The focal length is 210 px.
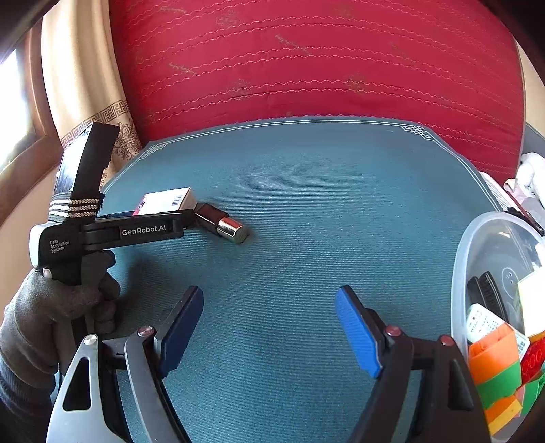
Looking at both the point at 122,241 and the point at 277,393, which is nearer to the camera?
the point at 277,393

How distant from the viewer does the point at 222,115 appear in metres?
0.509

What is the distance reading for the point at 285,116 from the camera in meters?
0.499

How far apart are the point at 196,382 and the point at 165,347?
7.5 centimetres

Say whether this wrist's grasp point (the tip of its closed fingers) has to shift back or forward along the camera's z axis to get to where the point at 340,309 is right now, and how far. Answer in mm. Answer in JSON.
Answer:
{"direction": "back", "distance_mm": 26}

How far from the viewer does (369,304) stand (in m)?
0.131

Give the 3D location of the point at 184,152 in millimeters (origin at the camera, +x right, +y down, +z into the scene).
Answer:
(-173, -167, 386)

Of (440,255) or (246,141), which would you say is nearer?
(440,255)

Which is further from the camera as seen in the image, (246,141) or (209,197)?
(246,141)

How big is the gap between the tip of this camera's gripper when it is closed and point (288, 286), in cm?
2.9

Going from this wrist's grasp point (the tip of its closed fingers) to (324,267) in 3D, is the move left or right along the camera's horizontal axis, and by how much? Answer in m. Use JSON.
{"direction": "right", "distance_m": 0.043}

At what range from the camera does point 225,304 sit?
150 millimetres

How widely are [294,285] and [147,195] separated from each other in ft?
0.696

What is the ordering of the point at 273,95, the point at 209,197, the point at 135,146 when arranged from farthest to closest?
the point at 135,146
the point at 273,95
the point at 209,197

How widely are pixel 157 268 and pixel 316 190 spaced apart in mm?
189

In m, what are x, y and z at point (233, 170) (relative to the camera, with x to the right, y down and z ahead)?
(-0.050, -0.089, 0.289)

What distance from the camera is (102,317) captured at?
12.6cm

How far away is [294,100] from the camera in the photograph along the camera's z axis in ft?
1.533

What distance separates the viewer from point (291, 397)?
9.8 cm

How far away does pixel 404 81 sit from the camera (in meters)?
0.372

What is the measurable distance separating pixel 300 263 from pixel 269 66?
1.696ft

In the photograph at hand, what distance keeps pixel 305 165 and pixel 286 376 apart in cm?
24.8

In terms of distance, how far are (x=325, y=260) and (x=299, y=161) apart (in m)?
0.169

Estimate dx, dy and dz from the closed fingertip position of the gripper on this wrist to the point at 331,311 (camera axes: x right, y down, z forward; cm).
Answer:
(4.3, 1.8, 0.5)

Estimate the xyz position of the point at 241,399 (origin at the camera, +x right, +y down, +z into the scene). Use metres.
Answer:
(-0.017, 0.104, 0.100)

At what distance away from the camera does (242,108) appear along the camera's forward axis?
49.4 cm

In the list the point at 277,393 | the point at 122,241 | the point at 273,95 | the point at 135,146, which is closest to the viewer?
the point at 277,393
